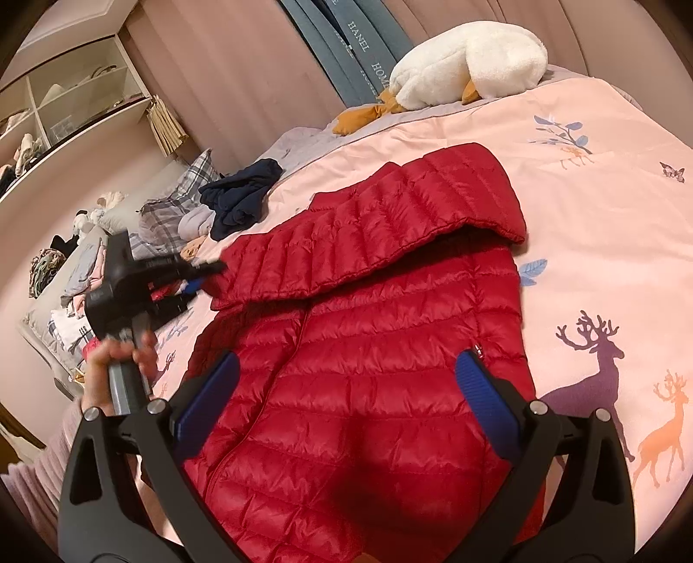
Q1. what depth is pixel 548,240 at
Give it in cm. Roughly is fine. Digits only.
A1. 20

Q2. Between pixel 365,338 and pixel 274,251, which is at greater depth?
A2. pixel 274,251

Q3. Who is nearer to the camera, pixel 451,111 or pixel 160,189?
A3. pixel 451,111

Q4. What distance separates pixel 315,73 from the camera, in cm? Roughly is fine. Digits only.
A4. 107

